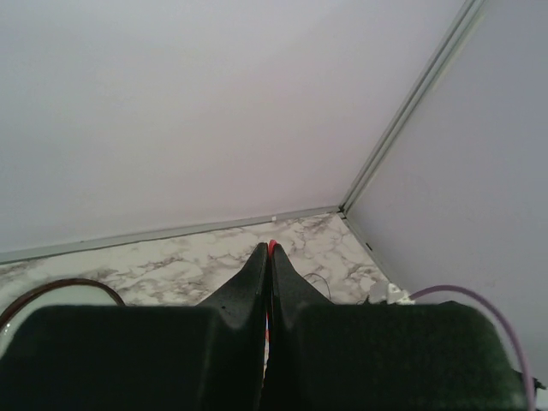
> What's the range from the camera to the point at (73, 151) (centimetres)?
The point at (73, 151) sits about 58.3 cm away.
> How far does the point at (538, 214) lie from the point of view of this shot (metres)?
It's about 0.696 m away.
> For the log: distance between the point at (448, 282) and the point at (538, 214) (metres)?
Somewhere around 0.279 m.
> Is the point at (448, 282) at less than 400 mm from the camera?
no
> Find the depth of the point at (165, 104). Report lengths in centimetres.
I'd say 59.6 cm.
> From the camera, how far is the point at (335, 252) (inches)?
37.9 in, roughly.
